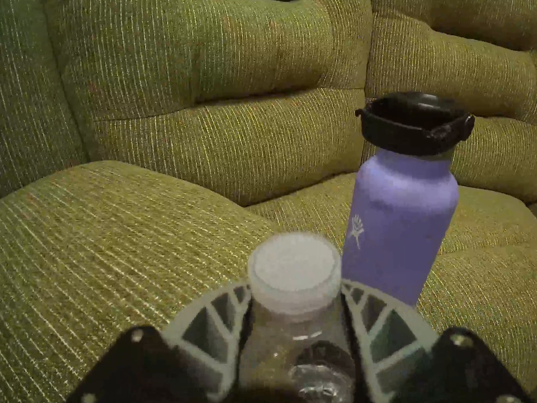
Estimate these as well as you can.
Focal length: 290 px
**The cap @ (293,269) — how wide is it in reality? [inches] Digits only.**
1.3

